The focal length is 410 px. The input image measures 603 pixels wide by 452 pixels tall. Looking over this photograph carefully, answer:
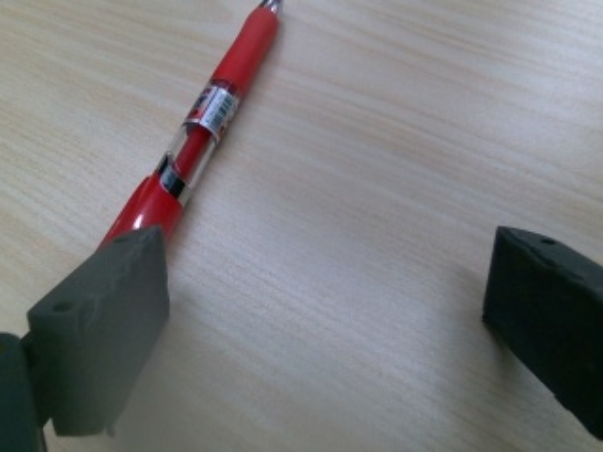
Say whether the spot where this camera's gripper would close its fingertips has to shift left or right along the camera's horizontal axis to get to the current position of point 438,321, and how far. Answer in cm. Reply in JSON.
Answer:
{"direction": "right", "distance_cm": 2.9}

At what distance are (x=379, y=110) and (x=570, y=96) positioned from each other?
66 millimetres

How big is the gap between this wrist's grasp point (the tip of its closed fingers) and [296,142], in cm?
3.7

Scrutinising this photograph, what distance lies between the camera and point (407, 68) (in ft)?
0.48

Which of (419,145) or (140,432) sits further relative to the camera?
(419,145)

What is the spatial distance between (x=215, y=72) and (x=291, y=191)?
0.05 m

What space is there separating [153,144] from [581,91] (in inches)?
5.69

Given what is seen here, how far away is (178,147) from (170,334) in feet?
0.17

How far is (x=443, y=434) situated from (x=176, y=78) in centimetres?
13.3

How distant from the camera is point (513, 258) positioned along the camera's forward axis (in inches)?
3.18

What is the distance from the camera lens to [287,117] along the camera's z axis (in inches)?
5.27

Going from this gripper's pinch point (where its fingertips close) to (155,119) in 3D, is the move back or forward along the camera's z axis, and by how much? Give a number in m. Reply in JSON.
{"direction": "forward", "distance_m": 0.020}

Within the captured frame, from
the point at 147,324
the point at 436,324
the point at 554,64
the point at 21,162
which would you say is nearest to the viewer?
the point at 147,324

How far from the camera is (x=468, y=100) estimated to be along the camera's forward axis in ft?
0.46

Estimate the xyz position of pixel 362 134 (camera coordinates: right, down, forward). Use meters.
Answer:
(0.019, -0.029, 0.131)

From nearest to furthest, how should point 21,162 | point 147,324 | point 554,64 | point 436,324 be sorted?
point 147,324, point 436,324, point 21,162, point 554,64

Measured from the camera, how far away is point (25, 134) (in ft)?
0.42

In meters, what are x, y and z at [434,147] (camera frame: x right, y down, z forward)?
(0.041, -0.024, 0.129)

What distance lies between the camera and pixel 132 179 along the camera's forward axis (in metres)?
0.12

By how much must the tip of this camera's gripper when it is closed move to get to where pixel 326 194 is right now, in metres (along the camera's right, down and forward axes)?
(0.002, -0.015, 0.007)

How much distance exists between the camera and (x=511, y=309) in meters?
0.08

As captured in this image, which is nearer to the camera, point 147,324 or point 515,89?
point 147,324

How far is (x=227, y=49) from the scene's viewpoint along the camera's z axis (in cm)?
14.8

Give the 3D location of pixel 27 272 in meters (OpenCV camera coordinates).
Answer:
(-0.073, 0.012, 0.106)

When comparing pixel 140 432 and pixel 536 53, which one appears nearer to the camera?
pixel 140 432

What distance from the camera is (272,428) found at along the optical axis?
0.09 m
